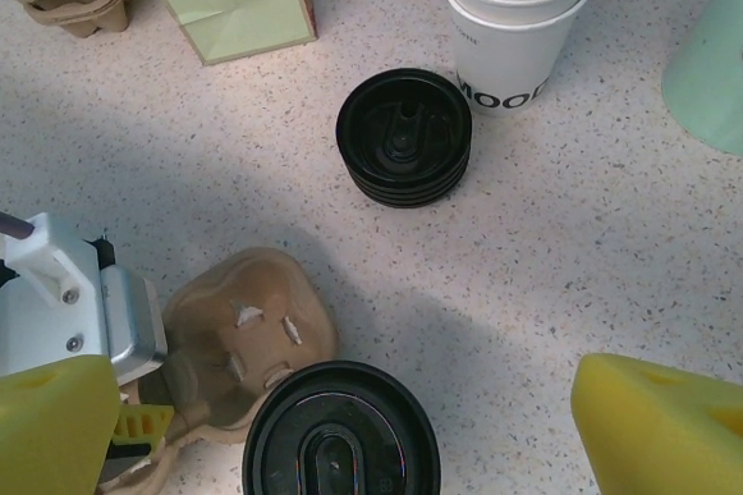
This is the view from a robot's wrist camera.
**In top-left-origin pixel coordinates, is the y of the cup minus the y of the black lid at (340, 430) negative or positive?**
negative

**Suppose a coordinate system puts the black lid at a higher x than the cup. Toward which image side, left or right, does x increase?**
left

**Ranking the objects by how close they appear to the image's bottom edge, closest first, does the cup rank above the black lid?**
no

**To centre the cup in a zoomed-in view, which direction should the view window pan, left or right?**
right

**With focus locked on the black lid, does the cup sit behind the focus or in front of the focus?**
behind the focus

